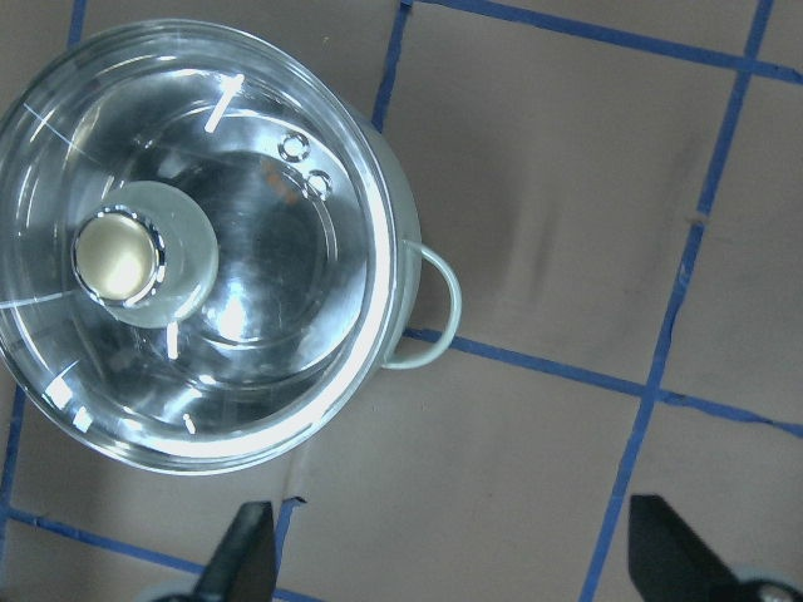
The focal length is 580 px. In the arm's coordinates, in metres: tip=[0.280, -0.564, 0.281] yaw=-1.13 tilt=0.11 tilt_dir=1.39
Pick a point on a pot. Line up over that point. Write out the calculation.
Pot: pixel (213, 250)
Spot straight below the gripper: (455, 359)
Offset right in the picture ≈ -0.115 m
Offset up in the picture ≈ 0.078 m
Picture right, in the arm's axes = (cos(yaw), sin(yaw)) = (cos(-1.13), sin(-1.13)) = (0.427, -0.904)
Picture up, in the arm's axes = (-sin(yaw), cos(yaw)) = (0.904, 0.427)
Move = offset right × picture right + offset up × picture up = -0.115 × (0.427, -0.904) + 0.078 × (0.904, 0.427) = (0.021, 0.137) m
Target = tip + move = (0.280, -0.564) + (0.021, 0.137) = (0.301, -0.427) m
Distance to move = √(0.021² + 0.137²) = 0.139 m
Lined up already (within 0.02 m)? 0.139 ≥ 0.02, so no
